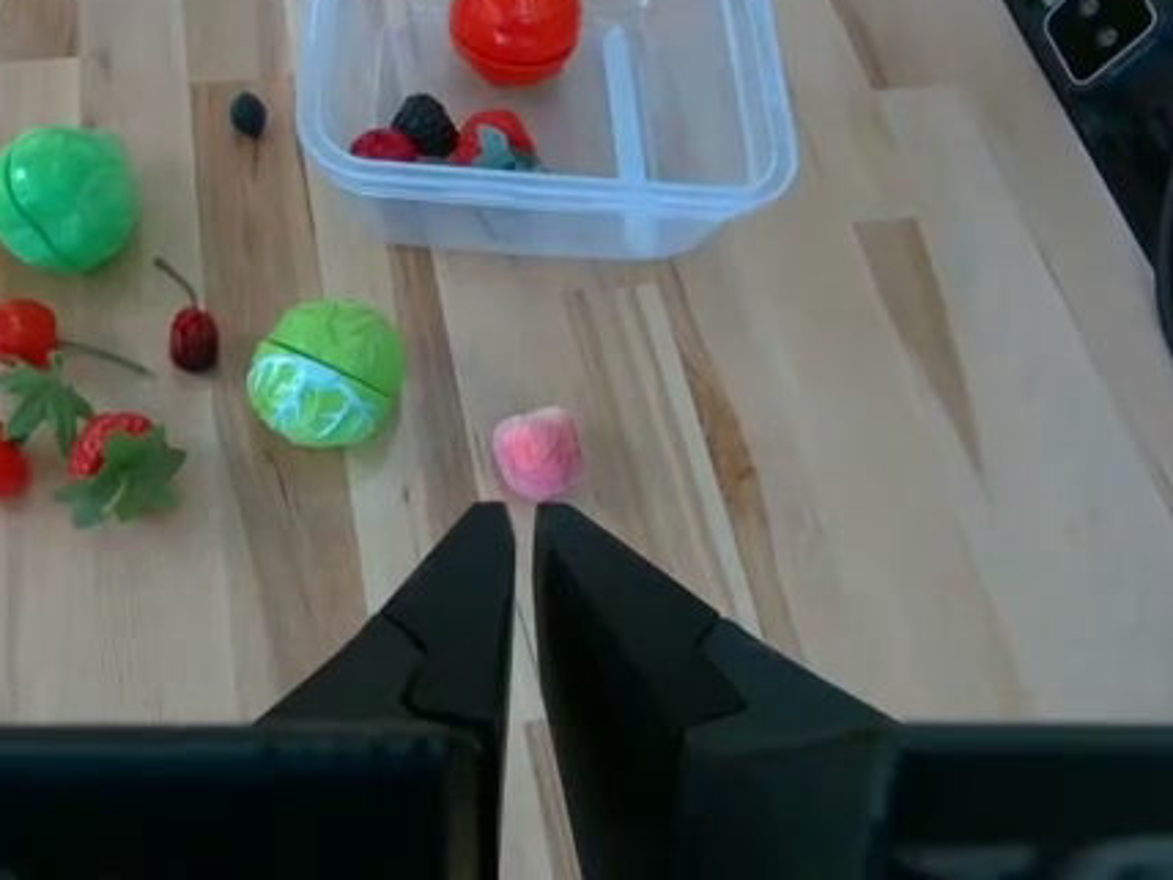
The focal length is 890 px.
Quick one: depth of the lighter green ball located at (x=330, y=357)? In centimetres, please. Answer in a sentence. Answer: From the lens, the lighter green ball located at (x=330, y=357) is about 28.6 centimetres away.
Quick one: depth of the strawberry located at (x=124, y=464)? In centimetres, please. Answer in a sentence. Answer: From the lens, the strawberry located at (x=124, y=464) is about 28.4 centimetres away.
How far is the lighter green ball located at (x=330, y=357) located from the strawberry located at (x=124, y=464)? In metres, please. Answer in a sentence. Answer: The 3D distance between the lighter green ball located at (x=330, y=357) and the strawberry located at (x=124, y=464) comes to 0.074 metres.
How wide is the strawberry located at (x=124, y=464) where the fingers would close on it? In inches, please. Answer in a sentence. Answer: To grasp the strawberry located at (x=124, y=464), the gripper must open about 1.3 inches.
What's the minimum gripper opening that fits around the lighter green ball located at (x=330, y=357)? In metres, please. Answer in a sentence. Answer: To fit around the lighter green ball located at (x=330, y=357), the fingers should spread 0.047 metres.
